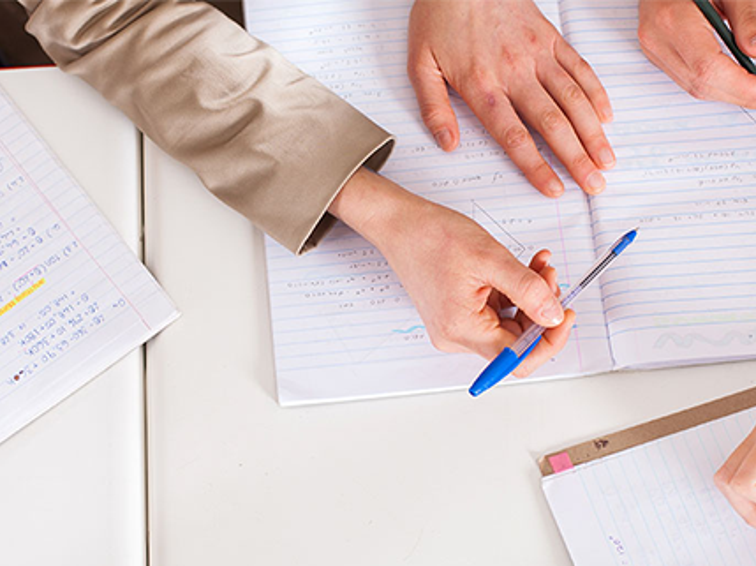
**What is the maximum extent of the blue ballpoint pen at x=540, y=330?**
~5.6 inches

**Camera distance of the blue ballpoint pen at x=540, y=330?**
~28.5 inches

